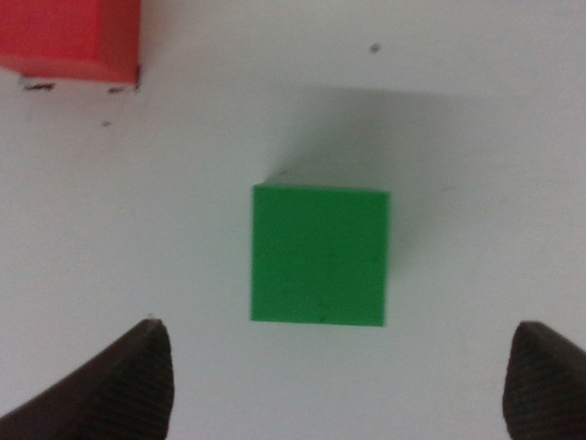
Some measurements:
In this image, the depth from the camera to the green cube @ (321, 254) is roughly 7.5 in.
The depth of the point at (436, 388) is 10.0 in.
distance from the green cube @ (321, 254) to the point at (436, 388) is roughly 4.2 in
